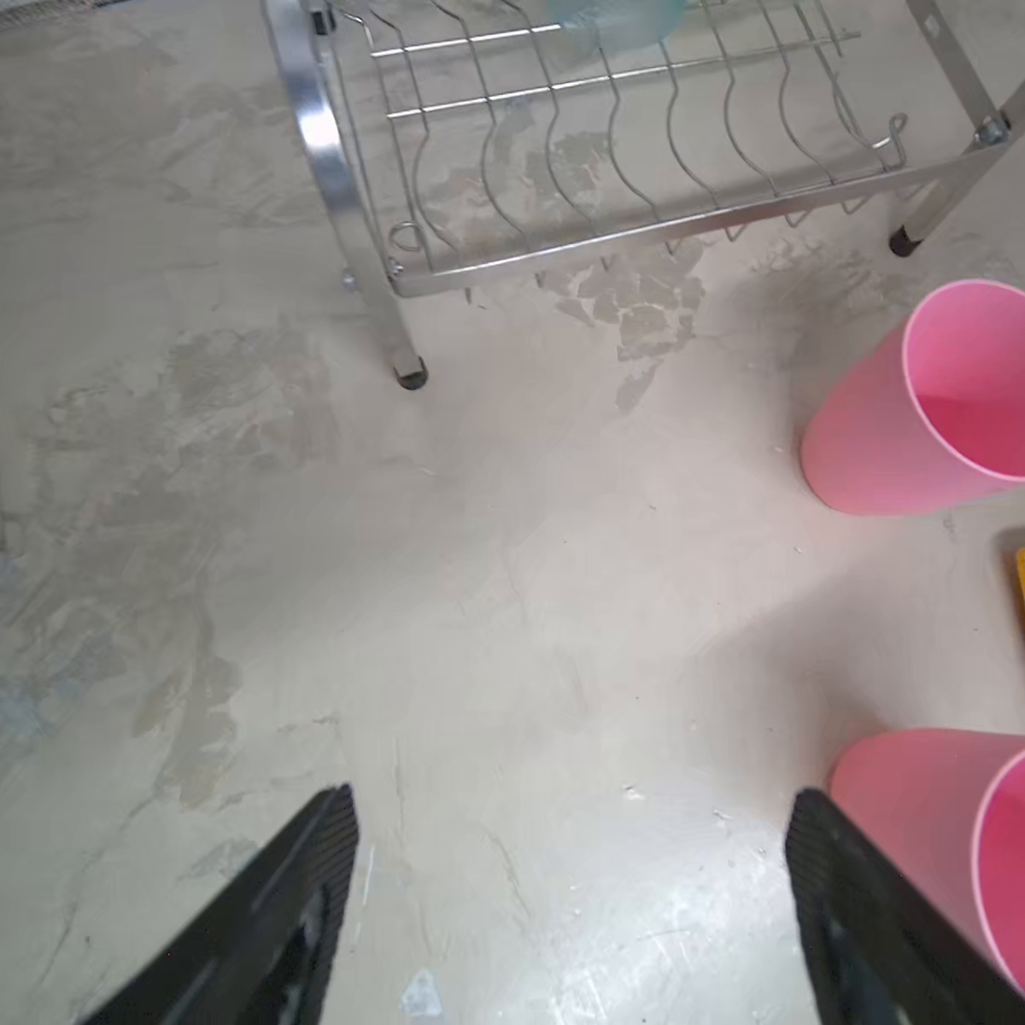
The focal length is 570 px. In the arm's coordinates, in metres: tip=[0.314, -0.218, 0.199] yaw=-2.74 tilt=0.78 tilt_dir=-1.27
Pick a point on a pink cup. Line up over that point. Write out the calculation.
Pink cup: pixel (963, 414)
Where the gripper would land: (524, 740)
Gap right in the image ≈ 0.210 m
Gap up in the image ≈ 0.138 m
Image right, in the arm's axes = (cos(yaw), sin(yaw)) = (cos(-2.74), sin(-2.74)) = (-0.920, -0.391)
Image up, in the arm's axes = (-sin(yaw), cos(yaw)) = (0.391, -0.920)
Move = gap right × image right + gap up × image up = 0.210 × (-0.920, -0.391) + 0.138 × (0.391, -0.920) = (-0.139, -0.209) m
Target = tip + move = (0.314, -0.218) + (-0.139, -0.209) = (0.175, -0.427) m
Length of the move = √((-0.139)² + (-0.209)²) = 0.251 m
Lined up before the move (within 0.02 m)? 0.251 ≥ 0.02, so no
